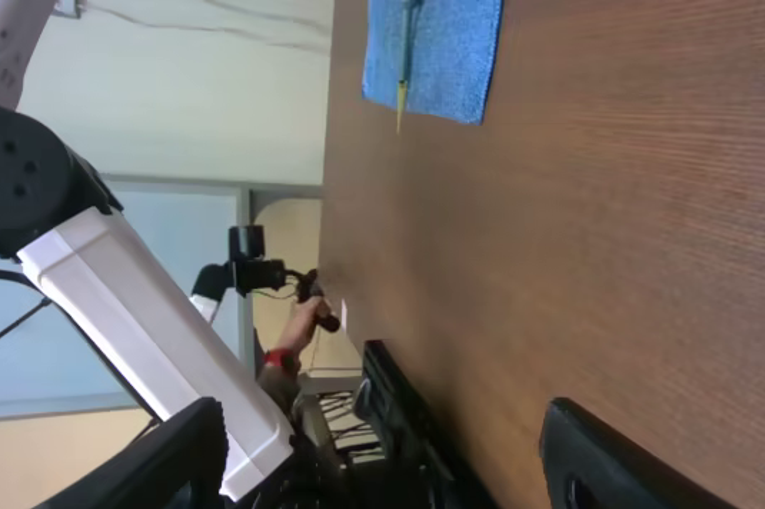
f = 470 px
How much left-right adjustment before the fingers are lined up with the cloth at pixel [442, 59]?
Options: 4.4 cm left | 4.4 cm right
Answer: 4.4 cm right
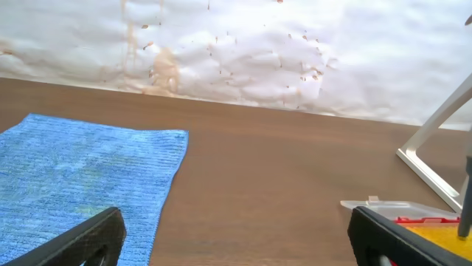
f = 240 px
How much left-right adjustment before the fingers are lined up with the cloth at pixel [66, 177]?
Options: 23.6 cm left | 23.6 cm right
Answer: 23.6 cm left
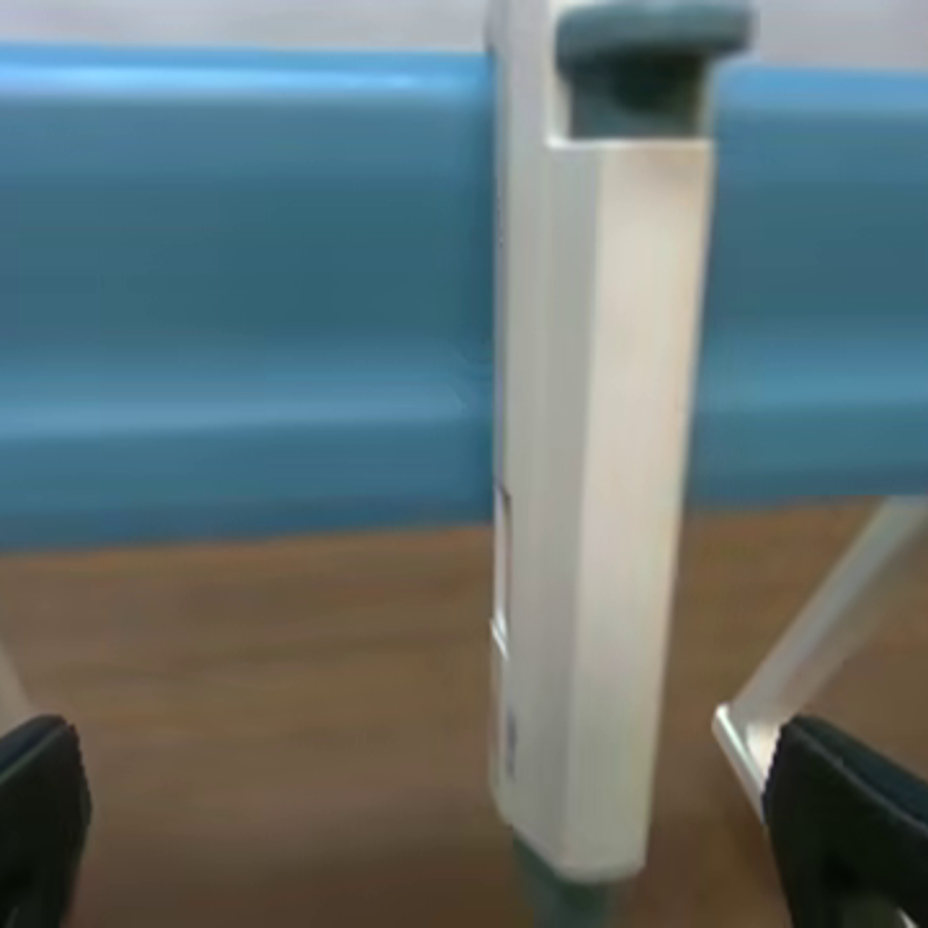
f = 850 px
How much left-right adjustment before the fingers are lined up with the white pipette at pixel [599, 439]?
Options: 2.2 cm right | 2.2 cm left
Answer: 2.2 cm right
